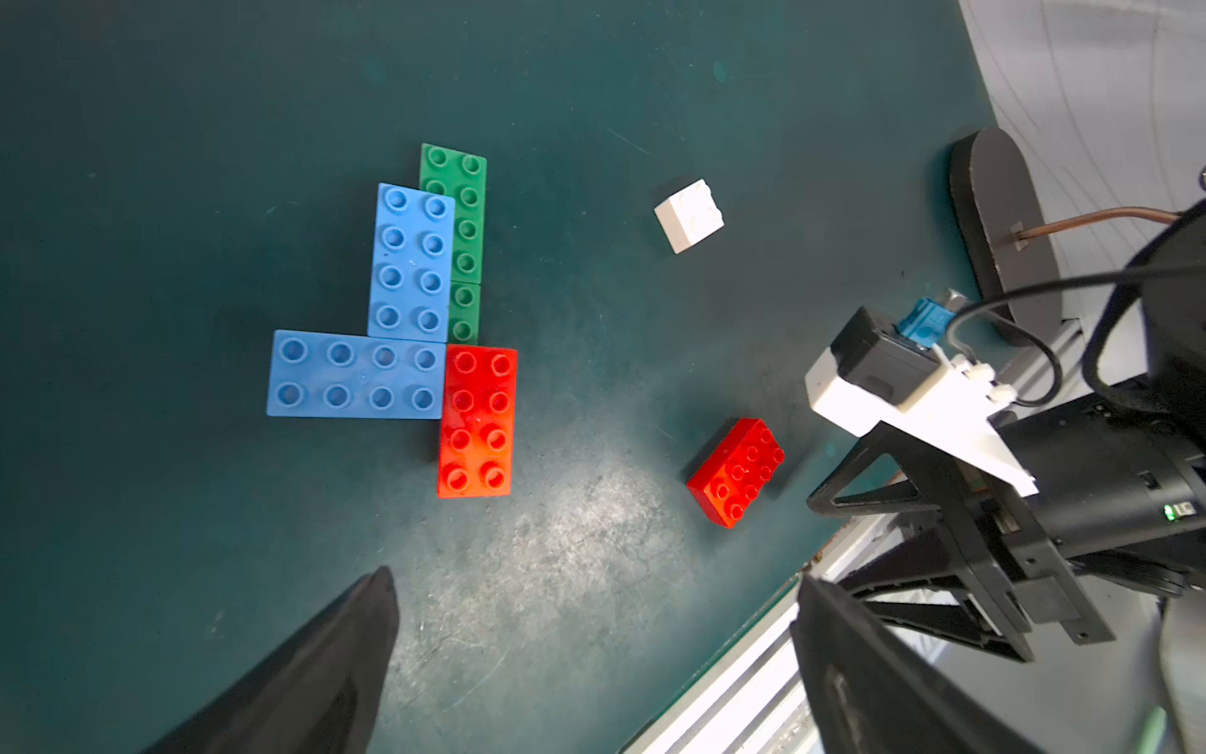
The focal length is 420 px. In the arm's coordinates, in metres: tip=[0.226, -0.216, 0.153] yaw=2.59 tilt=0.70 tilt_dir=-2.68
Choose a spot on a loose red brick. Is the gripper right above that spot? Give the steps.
Loose red brick: at (736, 472)
Spot straight below the gripper: (490, 497)
Gap right in the picture ~ 0.150 m
Gap up in the picture ~ 0.006 m
Picture right, in the arm's axes = (cos(yaw), sin(yaw)) = (cos(2.59), sin(2.59)) = (-0.852, 0.524)
Picture up, in the arm's axes = (-sin(yaw), cos(yaw)) = (-0.524, -0.852)
Move = gap right * picture right + gap up * picture up = 0.150 * (-0.852, 0.524) + 0.006 * (-0.524, -0.852) = (-0.131, 0.073) m
New position = tip + move = (0.226, -0.216) + (-0.131, 0.073) = (0.095, -0.143) m
Distance to move = sqrt((-0.131)**2 + 0.073**2) = 0.150 m
Lined up (within 0.02 m)? 0.150 >= 0.02, so no
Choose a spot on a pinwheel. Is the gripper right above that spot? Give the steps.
Pinwheel: at (418, 327)
Spot straight below the gripper: (490, 497)
Gap right in the picture ~ -0.039 m
Gap up in the picture ~ 0.076 m
Picture right, in the arm's axes = (cos(yaw), sin(yaw)) = (cos(2.59), sin(2.59)) = (-0.852, 0.524)
Picture up, in the arm's axes = (-sin(yaw), cos(yaw)) = (-0.524, -0.852)
Move = gap right * picture right + gap up * picture up = -0.039 * (-0.852, 0.524) + 0.076 * (-0.524, -0.852) = (-0.007, -0.085) m
New position = tip + move = (0.226, -0.216) + (-0.007, -0.085) = (0.219, -0.301) m
Distance to move = sqrt((-0.007)**2 + (-0.085)**2) = 0.085 m
Lined up (within 0.02 m)? 0.085 >= 0.02, so no
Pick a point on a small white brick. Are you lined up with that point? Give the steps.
Small white brick: at (688, 215)
Spot straight below the gripper: (490, 497)
Gap right in the picture ~ 0.117 m
Gap up in the picture ~ 0.159 m
Picture right, in the arm's axes = (cos(yaw), sin(yaw)) = (cos(2.59), sin(2.59)) = (-0.852, 0.524)
Picture up, in the arm's axes = (-sin(yaw), cos(yaw)) = (-0.524, -0.852)
Move = gap right * picture right + gap up * picture up = 0.117 * (-0.852, 0.524) + 0.159 * (-0.524, -0.852) = (-0.183, -0.074) m
New position = tip + move = (0.226, -0.216) + (-0.183, -0.074) = (0.043, -0.290) m
Distance to move = sqrt((-0.183)**2 + (-0.074)**2) = 0.197 m
Lined up (within 0.02 m)? 0.197 >= 0.02, so no
